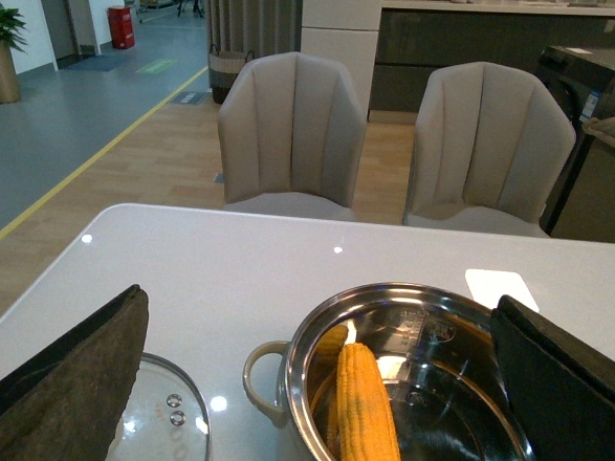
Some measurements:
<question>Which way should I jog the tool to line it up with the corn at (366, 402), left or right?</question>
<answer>Right, I think.</answer>
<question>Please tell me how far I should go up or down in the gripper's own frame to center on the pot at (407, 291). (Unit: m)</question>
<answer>In the gripper frame, the vertical correction needed to align with the pot at (407, 291) is 0.204 m down.</answer>
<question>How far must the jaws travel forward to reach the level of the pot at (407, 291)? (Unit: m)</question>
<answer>0.245 m or so.</answer>
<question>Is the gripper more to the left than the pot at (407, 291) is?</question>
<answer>yep</answer>
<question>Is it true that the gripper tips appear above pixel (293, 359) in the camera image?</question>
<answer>Yep.</answer>
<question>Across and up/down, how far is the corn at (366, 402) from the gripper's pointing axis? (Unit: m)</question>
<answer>It's 0.058 m to the right and 0.219 m down in the gripper's frame.</answer>
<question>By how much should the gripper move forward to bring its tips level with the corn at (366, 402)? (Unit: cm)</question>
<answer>Approximately 13.0 cm.</answer>
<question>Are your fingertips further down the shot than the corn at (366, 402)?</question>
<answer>Nope.</answer>
